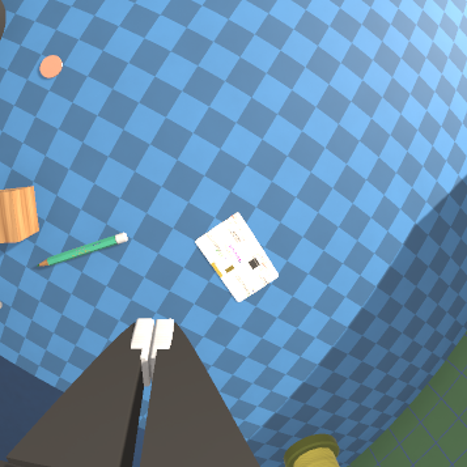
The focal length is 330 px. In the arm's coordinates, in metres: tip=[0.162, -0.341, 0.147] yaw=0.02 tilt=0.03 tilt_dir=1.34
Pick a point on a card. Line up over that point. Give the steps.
Card: pixel (237, 257)
Spot straight below the gripper: (173, 225)
Error right in the image ≈ 0.066 m
Error up in the image ≈ -0.034 m
Image right, in the arm's axes = (cos(yaw), sin(yaw)) = (cos(0.02), sin(0.02)) = (1.000, 0.020)
Image up, in the arm's axes = (-sin(yaw), cos(yaw)) = (-0.020, 1.000)
Move = error right × image right + error up × image up = 0.066 × (1.000, 0.020) + (-0.034) × (-0.020, 1.000) = (0.067, -0.033) m
New position = tip + move = (0.162, -0.341) + (0.067, -0.033) = (0.229, -0.374) m
Length of the move = √(0.067² + (-0.033)²) = 0.075 m
Lined up to begin with (within 0.02 m)? 0.075 ≥ 0.02, so no
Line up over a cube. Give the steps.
Cube: pixel (5, 215)
Spot straight below the gripper: (173, 225)
Error right in the image ≈ -0.158 m
Error up in the image ≈ 0.023 m
Image right, in the arm's axes = (cos(yaw), sin(yaw)) = (cos(0.02), sin(0.02)) = (1.000, 0.020)
Image up, in the arm's axes = (-sin(yaw), cos(yaw)) = (-0.020, 1.000)
Move = error right × image right + error up × image up = -0.158 × (1.000, 0.020) + 0.023 × (-0.020, 1.000) = (-0.158, 0.020) m
New position = tip + move = (0.162, -0.341) + (-0.158, 0.020) = (0.004, -0.321) m
Length of the move = √((-0.158)² + 0.020²) = 0.159 m
Lined up to begin with (within 0.02 m)? 0.159 ≥ 0.02, so no
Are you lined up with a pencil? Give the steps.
Pencil: pixel (85, 250)
Spot straight below the gripper: (173, 225)
Error right in the image ≈ -0.091 m
Error up in the image ≈ -0.023 m
Image right, in the arm's axes = (cos(yaw), sin(yaw)) = (cos(0.02), sin(0.02)) = (1.000, 0.020)
Image up, in the arm's axes = (-sin(yaw), cos(yaw)) = (-0.020, 1.000)
Move = error right × image right + error up × image up = -0.091 × (1.000, 0.020) + (-0.023) × (-0.020, 1.000) = (-0.091, -0.025) m
New position = tip + move = (0.162, -0.341) + (-0.091, -0.025) = (0.071, -0.366) m
Length of the move = √((-0.091)² + (-0.025)²) = 0.094 m
Lined up (within 0.02 m)? 0.094 ≥ 0.02, so no
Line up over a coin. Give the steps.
Coin: pixel (51, 66)
Spot straight below the gripper: (173, 225)
Error right in the image ≈ -0.124 m
Error up in the image ≈ 0.172 m
Image right, in the arm's axes = (cos(yaw), sin(yaw)) = (cos(0.02), sin(0.02)) = (1.000, 0.020)
Image up, in the arm's axes = (-sin(yaw), cos(yaw)) = (-0.020, 1.000)
Move = error right × image right + error up × image up = -0.124 × (1.000, 0.020) + 0.172 × (-0.020, 1.000) = (-0.127, 0.170) m
New position = tip + move = (0.162, -0.341) + (-0.127, 0.170) = (0.035, -0.171) m
Length of the move = √((-0.127)² + 0.170²) = 0.212 m
Lined up to begin with (within 0.02 m)? 0.212 ≥ 0.02, so no
